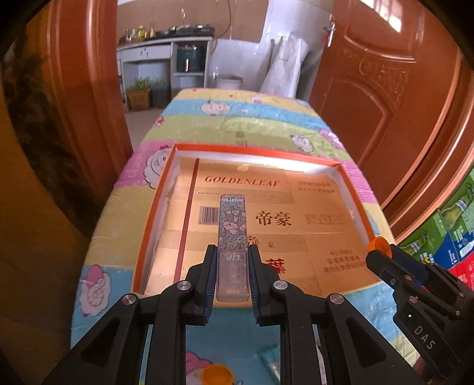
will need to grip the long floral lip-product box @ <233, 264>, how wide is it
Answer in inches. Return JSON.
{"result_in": 0.7}

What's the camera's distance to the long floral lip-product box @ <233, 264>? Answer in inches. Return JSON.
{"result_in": 4.0}

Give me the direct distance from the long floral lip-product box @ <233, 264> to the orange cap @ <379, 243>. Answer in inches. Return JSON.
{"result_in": 5.6}

